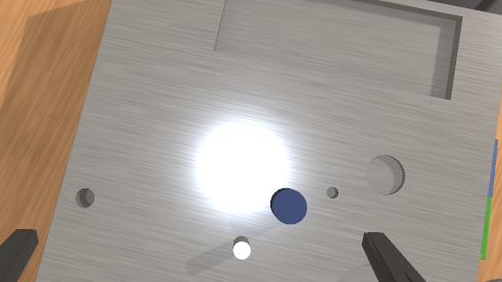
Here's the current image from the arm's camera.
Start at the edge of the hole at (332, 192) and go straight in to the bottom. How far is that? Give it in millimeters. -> 6 mm
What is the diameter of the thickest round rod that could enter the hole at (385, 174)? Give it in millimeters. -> 19 mm
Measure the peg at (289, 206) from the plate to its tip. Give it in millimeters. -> 12 mm
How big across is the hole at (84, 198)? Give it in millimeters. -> 9 mm
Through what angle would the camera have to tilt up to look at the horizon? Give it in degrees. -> 86 degrees
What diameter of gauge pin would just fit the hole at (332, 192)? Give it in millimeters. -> 5 mm
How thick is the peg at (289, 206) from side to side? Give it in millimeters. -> 15 mm
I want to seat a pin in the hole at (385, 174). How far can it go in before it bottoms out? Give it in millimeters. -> 3 mm
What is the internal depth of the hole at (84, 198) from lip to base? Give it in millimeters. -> 14 mm
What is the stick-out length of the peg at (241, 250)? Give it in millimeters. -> 15 mm
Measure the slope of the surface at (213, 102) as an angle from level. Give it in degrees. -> 0 degrees
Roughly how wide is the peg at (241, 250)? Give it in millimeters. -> 7 mm
